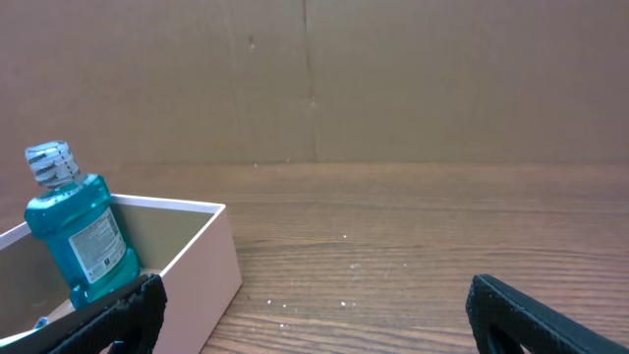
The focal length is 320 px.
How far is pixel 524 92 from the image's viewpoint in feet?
1.701

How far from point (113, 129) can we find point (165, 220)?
456 millimetres

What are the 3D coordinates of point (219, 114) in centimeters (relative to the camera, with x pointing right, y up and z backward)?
(-18.0, 12.0, -62.4)

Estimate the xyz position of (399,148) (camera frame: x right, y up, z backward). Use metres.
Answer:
(0.165, 0.050, -0.598)

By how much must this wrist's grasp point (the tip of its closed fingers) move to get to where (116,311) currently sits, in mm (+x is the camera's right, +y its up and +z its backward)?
(-46, 3, 21)

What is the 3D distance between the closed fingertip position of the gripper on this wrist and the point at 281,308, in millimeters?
251

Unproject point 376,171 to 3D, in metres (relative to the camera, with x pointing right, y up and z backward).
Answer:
(0.119, 0.008, -0.585)

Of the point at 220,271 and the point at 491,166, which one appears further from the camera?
the point at 491,166

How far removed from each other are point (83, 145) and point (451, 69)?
775mm

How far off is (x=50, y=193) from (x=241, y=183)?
0.320 metres

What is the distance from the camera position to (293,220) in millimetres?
463

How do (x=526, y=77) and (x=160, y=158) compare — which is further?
(x=160, y=158)

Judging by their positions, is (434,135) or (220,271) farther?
(434,135)

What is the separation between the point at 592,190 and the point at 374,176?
0.326m

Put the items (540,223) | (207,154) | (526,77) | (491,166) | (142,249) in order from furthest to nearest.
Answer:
(207,154) → (491,166) → (526,77) → (540,223) → (142,249)

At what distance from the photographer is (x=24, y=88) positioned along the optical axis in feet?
2.187

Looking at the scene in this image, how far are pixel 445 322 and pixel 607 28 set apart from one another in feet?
1.622

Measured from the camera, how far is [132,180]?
2.061 ft

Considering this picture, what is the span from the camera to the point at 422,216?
45.0cm

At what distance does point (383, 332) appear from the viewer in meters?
0.290

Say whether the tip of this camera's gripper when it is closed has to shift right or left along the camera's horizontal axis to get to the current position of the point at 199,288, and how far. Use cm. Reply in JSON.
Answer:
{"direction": "left", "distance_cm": 9.7}

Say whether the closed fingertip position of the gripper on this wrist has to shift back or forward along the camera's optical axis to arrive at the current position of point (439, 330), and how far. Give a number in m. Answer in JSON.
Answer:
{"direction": "forward", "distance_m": 0.193}

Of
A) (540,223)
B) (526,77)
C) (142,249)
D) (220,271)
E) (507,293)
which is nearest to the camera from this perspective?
(507,293)

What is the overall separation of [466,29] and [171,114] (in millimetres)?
554

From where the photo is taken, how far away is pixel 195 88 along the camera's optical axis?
1.991 ft

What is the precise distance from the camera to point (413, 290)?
333 mm

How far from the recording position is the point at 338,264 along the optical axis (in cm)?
37.5
